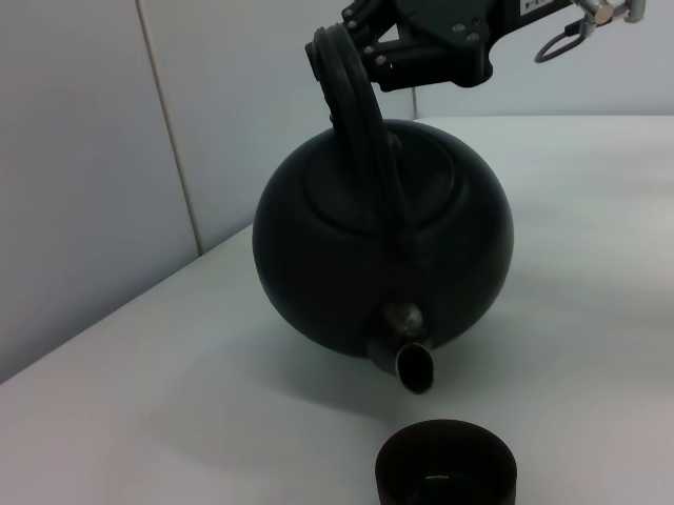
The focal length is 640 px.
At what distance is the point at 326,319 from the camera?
0.283 m

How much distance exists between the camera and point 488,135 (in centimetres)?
70.2

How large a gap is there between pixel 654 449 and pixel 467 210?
12.5 cm

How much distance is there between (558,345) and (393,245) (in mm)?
130

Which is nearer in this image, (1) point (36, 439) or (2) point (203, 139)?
(1) point (36, 439)

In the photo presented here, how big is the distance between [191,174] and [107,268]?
3.99 inches

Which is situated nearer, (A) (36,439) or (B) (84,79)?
(A) (36,439)

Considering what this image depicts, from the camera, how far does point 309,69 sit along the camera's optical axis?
61.2cm

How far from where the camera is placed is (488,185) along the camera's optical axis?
0.940 ft

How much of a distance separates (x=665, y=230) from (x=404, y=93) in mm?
409

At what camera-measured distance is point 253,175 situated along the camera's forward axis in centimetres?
56.9

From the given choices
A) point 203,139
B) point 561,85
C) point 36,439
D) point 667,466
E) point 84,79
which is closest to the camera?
point 667,466

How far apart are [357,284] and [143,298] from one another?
0.245 metres

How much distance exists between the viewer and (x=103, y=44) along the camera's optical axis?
42.8 cm

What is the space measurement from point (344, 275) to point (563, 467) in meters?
0.120

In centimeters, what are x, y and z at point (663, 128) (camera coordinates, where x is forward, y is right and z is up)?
(63.1, 32.5, 12.3)

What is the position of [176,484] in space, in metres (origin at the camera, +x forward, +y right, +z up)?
(0.292, -0.069, -0.104)

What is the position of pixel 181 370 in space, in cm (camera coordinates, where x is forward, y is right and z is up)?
(37.4, -8.6, -6.7)

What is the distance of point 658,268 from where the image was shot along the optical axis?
1.300ft

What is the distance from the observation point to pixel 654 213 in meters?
0.467

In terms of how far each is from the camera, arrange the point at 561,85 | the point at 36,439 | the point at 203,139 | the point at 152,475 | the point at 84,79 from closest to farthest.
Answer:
1. the point at 152,475
2. the point at 36,439
3. the point at 84,79
4. the point at 203,139
5. the point at 561,85

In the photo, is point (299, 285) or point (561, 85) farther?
point (561, 85)

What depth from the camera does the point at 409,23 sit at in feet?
1.008
